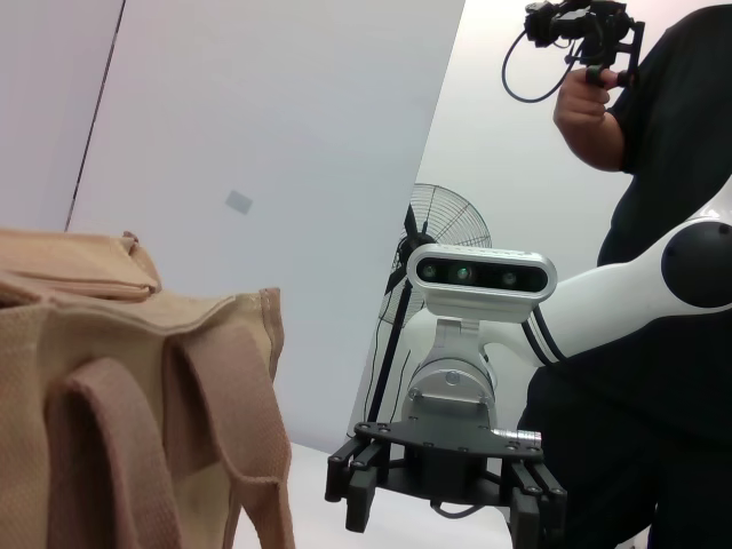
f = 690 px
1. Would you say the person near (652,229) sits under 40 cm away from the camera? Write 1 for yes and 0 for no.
0
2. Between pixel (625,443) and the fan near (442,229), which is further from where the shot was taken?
That would be the fan near (442,229).
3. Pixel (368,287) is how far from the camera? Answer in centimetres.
Approximately 84.2 cm.
